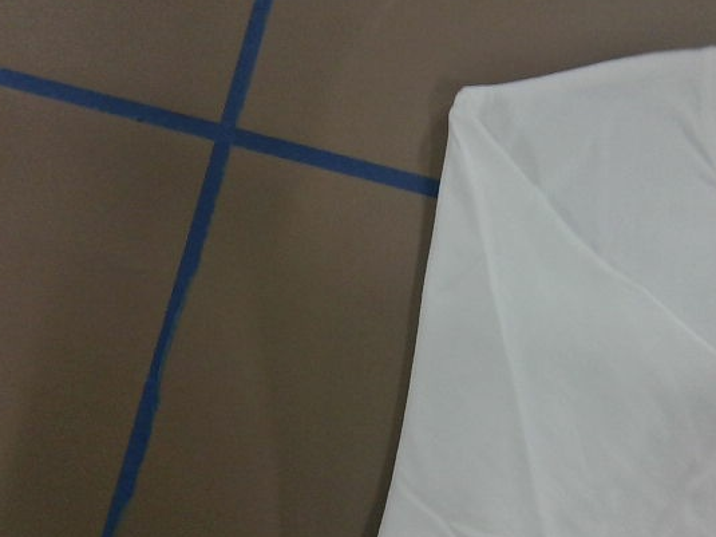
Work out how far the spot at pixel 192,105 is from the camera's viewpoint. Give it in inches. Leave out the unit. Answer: 13.8
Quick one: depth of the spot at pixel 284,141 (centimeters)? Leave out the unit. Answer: 34.6
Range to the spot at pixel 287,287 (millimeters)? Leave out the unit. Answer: 337
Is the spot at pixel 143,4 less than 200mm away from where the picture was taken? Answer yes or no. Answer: No.
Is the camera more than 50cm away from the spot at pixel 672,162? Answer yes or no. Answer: No.
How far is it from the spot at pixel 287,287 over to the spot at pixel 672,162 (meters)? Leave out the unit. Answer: 0.224
